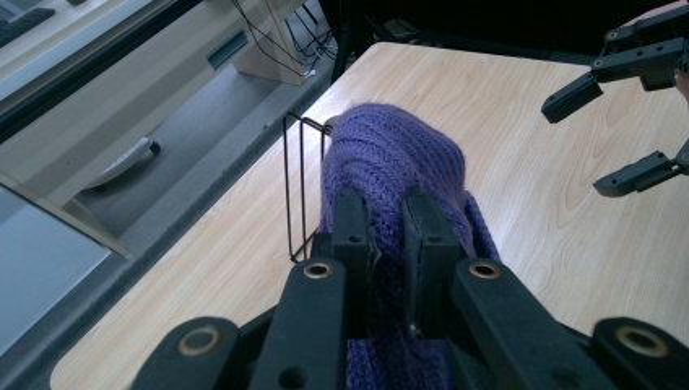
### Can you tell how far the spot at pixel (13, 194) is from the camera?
Approx. 111.7 cm

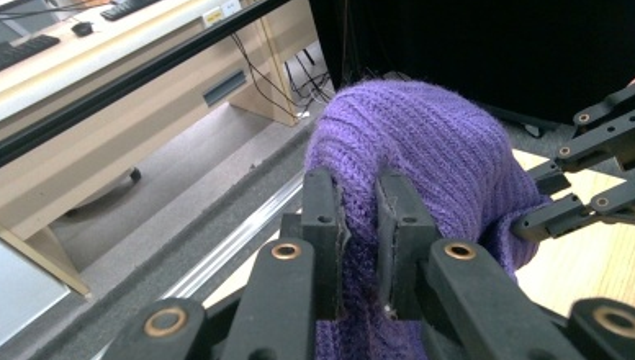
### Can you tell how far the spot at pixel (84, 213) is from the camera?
Approx. 170.5 cm

